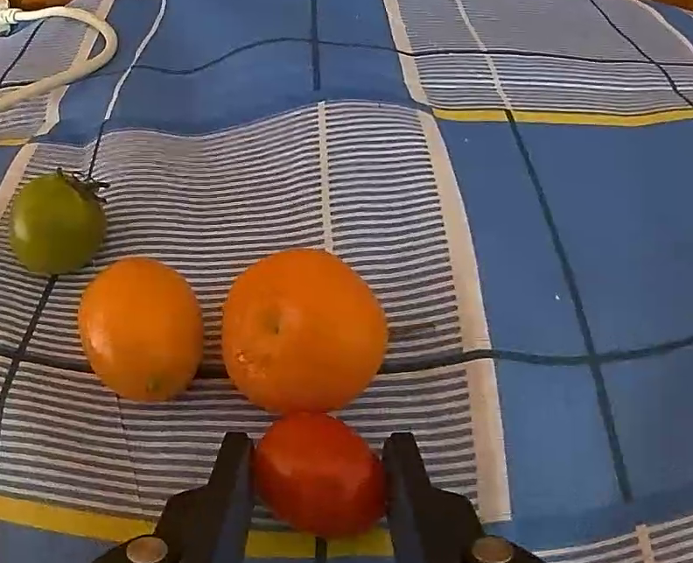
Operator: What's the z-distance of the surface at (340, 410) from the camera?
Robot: 13.4cm
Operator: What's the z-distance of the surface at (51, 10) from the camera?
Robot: 26.9cm
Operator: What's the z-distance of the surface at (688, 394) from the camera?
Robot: 13.0cm
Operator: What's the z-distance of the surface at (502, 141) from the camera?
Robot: 19.3cm
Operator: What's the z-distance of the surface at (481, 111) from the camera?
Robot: 20.4cm
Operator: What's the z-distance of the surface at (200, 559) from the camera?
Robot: 7.3cm
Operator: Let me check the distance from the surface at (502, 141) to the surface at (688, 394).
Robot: 11.2cm
